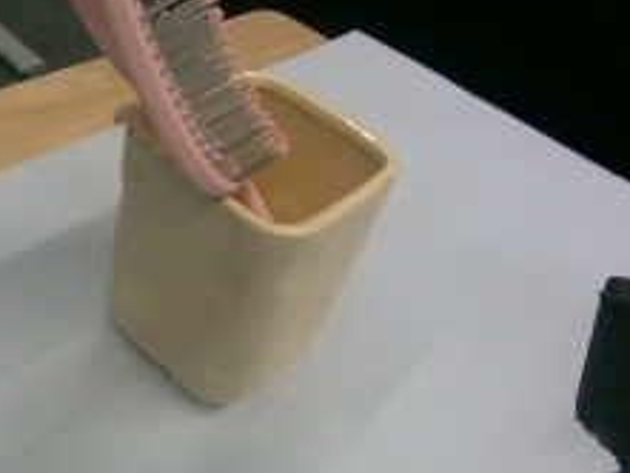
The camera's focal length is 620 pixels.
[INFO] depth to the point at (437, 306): 0.357 metres.
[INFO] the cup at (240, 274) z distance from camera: 0.205 metres.
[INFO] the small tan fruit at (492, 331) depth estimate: No small tan fruit visible.
